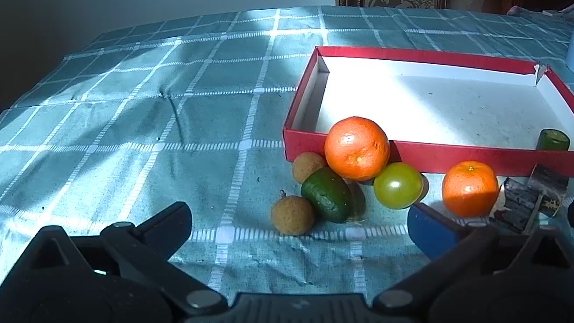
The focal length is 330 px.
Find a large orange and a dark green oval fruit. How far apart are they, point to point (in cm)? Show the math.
Large orange: pixel (356, 146), depth ≈ 21.3 cm
Dark green oval fruit: pixel (325, 188), depth ≈ 21.7 cm
Offset across the image ≈ 3.5 cm
Depth offset = 21.7 - 21.3 = 0.4 cm
Distance = √(offset across the image² + depth offset²) = √(3.5² + 0.4²) = 3.5 cm
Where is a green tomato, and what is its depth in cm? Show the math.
Position in the image: (397, 186)
Edges: (383, 204), (415, 169)
Apparent span = √((415 - 383)² + (204 - 169)²) = 47 px
Actual span ≈ 3.3 cm
Depth = focal length × actual span / apparent span = 330 × 3.3 / 47 = 23.2 cm
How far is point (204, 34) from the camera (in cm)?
57.2
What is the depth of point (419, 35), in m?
0.536
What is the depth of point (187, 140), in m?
0.314
